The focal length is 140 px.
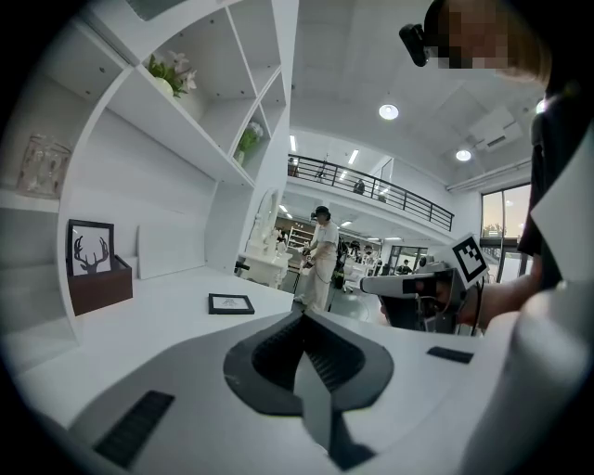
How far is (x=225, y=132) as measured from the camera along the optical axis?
0.427 m

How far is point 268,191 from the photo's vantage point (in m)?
1.620

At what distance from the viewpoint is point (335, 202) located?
4.132 m

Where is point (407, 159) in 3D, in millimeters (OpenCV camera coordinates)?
(3676, -2751, 3644)

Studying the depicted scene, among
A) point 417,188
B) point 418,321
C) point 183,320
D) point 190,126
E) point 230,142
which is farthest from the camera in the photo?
point 417,188

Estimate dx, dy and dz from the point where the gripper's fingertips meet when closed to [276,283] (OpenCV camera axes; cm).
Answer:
(-23.4, 37.3, 122.8)

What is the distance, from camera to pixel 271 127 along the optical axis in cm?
71.1

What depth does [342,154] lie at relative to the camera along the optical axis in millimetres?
4508

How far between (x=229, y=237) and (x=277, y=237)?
91.8 cm

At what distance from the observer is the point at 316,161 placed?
429.2 cm

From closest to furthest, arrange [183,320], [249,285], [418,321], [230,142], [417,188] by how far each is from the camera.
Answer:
[418,321] < [183,320] < [230,142] < [249,285] < [417,188]

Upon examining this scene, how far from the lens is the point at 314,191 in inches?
163.65

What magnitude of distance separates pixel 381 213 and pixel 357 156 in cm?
231.0

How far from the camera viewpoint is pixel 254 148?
2.331 feet

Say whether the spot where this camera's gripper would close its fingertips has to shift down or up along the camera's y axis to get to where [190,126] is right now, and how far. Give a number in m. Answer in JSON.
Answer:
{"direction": "up", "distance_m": 0.346}

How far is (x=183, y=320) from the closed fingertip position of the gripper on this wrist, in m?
0.411

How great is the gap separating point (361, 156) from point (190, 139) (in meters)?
5.566

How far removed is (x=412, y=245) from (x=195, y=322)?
19.499 ft

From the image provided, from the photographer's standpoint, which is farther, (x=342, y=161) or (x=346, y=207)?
(x=342, y=161)

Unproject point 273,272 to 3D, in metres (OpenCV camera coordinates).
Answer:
(-0.251, 0.314, 1.338)

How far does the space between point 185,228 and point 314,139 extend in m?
5.246

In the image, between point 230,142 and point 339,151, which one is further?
point 339,151

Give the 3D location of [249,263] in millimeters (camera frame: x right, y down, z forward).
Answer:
(-501, 239, 1355)

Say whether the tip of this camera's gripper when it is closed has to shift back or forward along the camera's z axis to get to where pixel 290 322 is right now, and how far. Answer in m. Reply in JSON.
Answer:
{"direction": "back", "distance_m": 0.023}

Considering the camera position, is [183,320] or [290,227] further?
[290,227]

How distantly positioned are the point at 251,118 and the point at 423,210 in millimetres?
5291

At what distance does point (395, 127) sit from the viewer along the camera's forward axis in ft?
10.067
